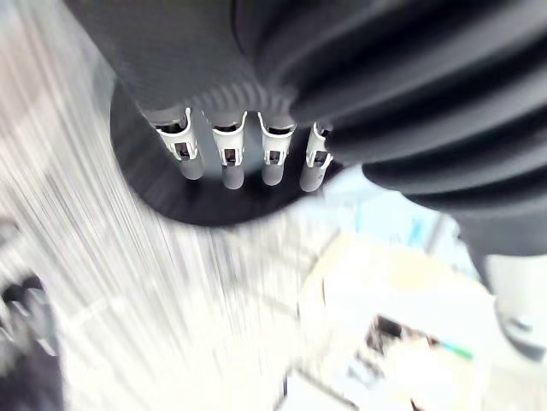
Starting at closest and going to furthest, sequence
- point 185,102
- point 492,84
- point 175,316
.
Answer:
1. point 492,84
2. point 185,102
3. point 175,316

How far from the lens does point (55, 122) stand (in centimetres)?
46.1

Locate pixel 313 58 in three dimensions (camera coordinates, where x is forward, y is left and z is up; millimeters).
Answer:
(52, -7, 31)

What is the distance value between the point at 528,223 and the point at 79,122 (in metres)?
0.640

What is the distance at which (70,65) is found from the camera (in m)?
0.454

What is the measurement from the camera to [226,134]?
13.6 cm

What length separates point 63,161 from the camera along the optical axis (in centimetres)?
48.5

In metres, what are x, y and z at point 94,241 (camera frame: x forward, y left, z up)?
(0.564, 0.404, -0.060)

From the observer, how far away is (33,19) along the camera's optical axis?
403 mm

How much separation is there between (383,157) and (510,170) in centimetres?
2.8

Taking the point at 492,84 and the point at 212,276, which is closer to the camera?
the point at 492,84

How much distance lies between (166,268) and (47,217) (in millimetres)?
307

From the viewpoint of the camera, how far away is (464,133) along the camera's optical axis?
54 mm

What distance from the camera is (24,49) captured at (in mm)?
406

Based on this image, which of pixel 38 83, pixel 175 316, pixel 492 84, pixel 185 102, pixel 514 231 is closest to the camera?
pixel 492 84

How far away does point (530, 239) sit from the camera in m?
0.142

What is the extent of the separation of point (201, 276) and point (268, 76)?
86.2cm

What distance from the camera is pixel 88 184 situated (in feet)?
1.724

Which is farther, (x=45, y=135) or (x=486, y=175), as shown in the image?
(x=45, y=135)

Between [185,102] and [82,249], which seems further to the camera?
[82,249]

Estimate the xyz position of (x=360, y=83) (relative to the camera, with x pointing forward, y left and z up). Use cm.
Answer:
(5.3, -1.6, 2.6)

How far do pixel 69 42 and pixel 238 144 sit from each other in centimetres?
51.7
